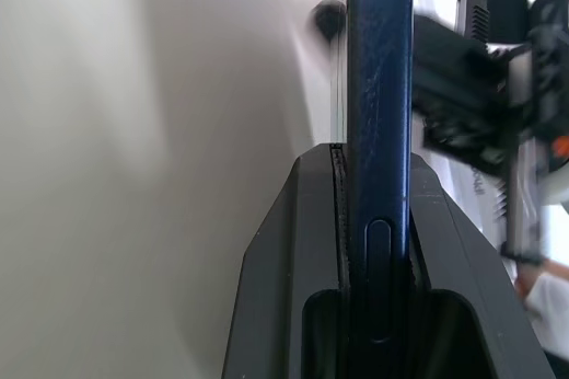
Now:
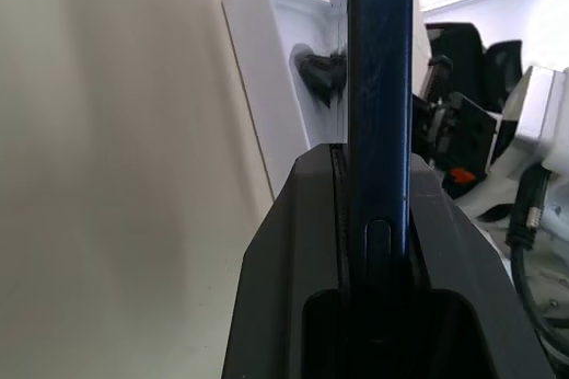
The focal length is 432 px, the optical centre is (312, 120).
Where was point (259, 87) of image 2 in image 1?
hidden
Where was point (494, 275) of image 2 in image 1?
on the gripper
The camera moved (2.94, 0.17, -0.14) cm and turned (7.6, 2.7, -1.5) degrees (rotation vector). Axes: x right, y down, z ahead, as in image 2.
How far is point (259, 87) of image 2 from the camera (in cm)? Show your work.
In image 1: hidden, so can't triangulate
Estimated depth: about 18.2 cm
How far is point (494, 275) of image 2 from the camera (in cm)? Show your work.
In image 1: it moves with the camera, so can't triangulate
Estimated depth: about 6.2 cm
